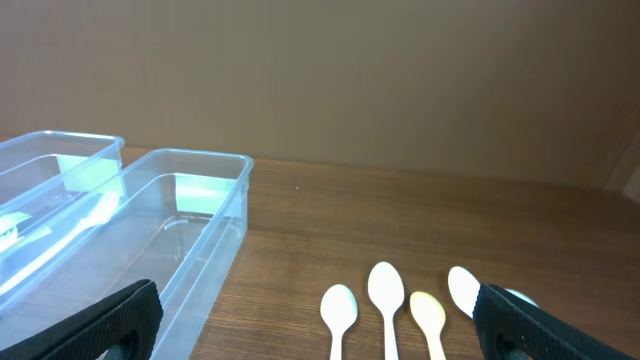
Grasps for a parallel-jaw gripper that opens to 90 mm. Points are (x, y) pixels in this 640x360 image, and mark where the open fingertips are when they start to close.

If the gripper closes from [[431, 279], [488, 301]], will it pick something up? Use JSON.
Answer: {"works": true}

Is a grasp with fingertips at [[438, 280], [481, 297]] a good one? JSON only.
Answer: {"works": true}

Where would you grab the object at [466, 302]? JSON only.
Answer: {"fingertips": [[435, 283], [482, 303]]}

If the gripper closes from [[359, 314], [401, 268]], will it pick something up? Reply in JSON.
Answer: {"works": true}

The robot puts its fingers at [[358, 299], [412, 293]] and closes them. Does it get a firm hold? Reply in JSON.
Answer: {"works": true}

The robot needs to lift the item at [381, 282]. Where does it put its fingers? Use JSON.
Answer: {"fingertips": [[357, 297], [412, 305]]}

